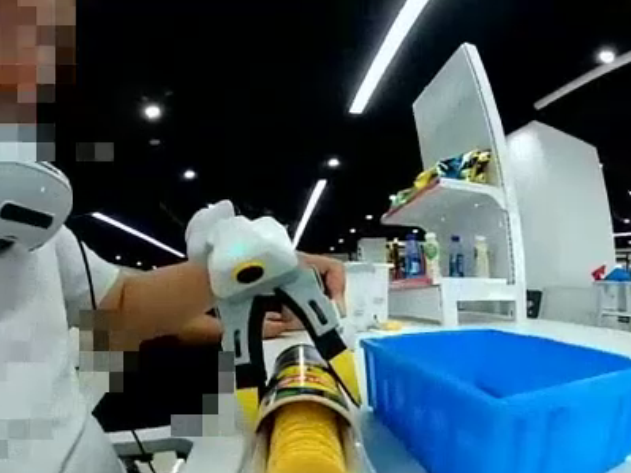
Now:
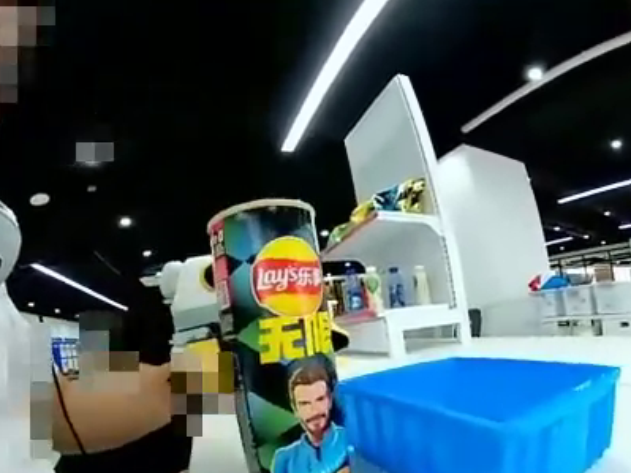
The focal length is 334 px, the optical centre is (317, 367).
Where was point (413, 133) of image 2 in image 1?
[480, 104]
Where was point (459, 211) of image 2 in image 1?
[526, 188]
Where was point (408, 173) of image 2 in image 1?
[475, 143]
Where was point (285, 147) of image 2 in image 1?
[353, 109]
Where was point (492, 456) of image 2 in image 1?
[486, 433]
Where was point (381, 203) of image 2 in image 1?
[445, 170]
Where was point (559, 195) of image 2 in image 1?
[630, 186]
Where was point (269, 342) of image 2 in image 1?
moved
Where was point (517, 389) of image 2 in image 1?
[549, 372]
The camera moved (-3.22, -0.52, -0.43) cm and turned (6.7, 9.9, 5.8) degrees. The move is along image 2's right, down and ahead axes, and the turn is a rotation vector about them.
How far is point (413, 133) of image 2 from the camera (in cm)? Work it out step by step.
Match in image 1: (480, 104)
Lens distortion: too large to triangulate
Estimated depth ≈ 116.6 cm
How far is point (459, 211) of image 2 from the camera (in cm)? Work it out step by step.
Match in image 1: (526, 188)
Lens distortion: too large to triangulate
Estimated depth ≈ 266.7 cm
